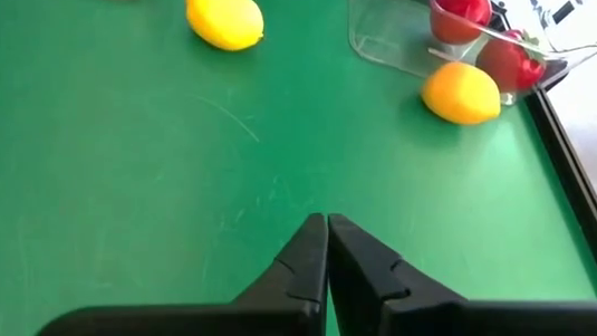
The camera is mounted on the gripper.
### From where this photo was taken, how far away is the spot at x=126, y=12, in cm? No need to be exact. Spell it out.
Thirty-one centimetres.

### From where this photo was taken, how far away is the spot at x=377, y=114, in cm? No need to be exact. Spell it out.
Thirty-five centimetres.

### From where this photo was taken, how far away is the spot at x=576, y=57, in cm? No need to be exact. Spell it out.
Forty centimetres.

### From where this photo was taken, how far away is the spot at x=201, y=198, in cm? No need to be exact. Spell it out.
Twenty-five centimetres.

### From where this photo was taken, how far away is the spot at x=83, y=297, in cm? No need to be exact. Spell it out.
Twenty centimetres.

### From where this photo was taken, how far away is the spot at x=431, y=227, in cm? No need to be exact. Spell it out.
Thirty centimetres.

